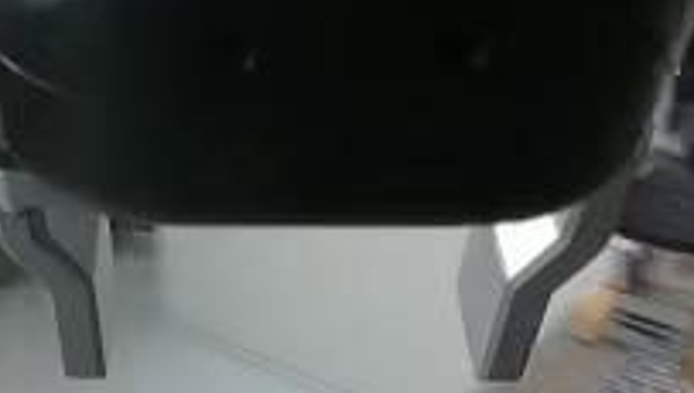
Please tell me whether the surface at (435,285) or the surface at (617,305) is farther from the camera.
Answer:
It's the surface at (435,285).
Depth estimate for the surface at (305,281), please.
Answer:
The surface at (305,281) sits about 1.79m away.
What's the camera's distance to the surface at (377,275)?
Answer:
Maybe 1.70m.
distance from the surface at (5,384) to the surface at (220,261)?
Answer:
About 0.47m apart.
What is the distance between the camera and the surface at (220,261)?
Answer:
It's about 1.89m away.
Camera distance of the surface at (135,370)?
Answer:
I'd say 1.91m.
